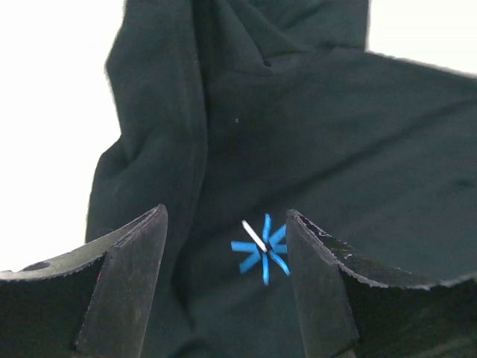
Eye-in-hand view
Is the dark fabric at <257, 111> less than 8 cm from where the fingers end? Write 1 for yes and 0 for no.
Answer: 0
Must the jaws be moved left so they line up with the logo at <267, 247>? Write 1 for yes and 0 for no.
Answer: 0
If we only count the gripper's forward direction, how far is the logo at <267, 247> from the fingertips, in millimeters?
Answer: 25 mm
